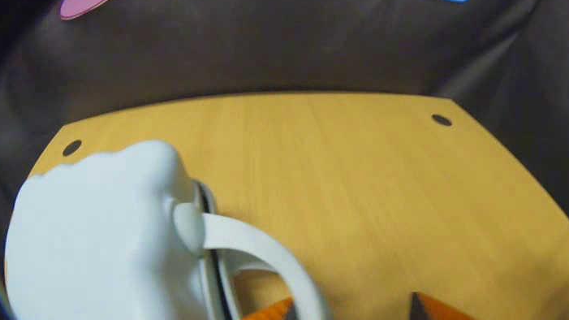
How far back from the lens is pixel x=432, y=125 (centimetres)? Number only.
49.8
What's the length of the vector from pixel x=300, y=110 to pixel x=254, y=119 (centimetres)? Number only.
9.8
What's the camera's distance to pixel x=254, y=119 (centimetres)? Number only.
49.1
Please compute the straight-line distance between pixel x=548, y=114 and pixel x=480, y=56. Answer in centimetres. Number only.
31.7
